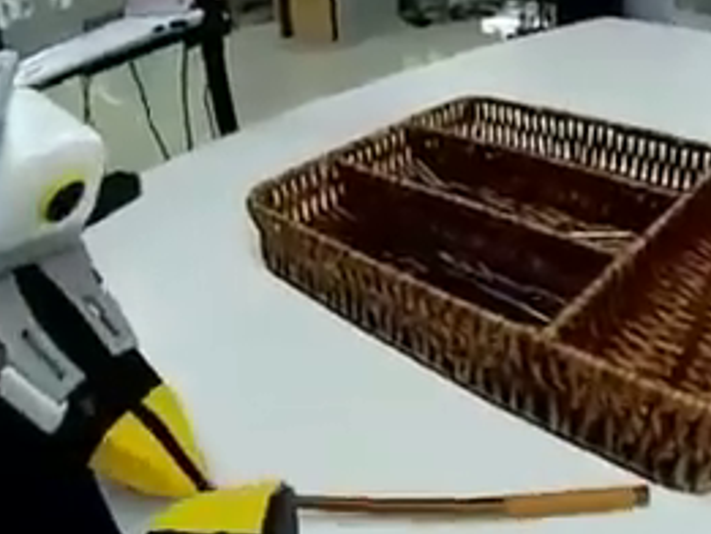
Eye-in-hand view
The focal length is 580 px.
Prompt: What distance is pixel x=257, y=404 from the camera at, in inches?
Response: 12 in

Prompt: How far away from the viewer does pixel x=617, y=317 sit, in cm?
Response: 28 cm

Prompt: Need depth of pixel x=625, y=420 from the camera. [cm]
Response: 21 cm

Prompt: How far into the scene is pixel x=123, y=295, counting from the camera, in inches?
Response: 16 in

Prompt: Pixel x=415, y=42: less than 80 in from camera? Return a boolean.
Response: false

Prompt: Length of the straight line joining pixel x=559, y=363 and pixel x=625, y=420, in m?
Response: 0.04 m

